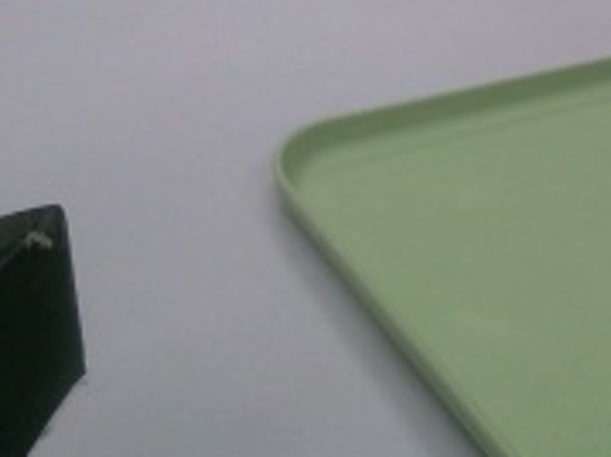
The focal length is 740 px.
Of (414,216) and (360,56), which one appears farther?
(360,56)

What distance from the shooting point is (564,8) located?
1.365 feet

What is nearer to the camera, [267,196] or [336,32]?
[267,196]

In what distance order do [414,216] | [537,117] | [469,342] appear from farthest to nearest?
[537,117]
[414,216]
[469,342]

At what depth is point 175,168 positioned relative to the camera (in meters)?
0.279

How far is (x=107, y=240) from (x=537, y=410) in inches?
5.63

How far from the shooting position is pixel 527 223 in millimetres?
249

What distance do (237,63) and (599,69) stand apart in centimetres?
16.8

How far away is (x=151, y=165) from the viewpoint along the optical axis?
0.282 m

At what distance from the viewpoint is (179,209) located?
0.853 ft

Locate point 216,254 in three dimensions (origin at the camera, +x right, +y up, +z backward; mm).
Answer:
(-28, -8, -241)

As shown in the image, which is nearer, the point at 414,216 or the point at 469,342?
the point at 469,342

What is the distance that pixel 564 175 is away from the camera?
272 mm

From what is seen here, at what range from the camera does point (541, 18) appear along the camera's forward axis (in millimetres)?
402

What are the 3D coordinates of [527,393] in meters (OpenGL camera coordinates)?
(0.058, -0.043, -0.193)

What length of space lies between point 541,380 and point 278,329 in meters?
0.074

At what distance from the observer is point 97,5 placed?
0.406 metres

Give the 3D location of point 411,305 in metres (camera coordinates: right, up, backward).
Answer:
(0.032, -0.022, -0.219)

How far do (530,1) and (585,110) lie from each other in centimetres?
14.2

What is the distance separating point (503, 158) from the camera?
280 millimetres

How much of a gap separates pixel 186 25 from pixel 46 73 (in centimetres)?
8.0

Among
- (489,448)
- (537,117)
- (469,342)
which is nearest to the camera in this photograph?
(489,448)

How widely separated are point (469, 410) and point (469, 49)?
236 mm
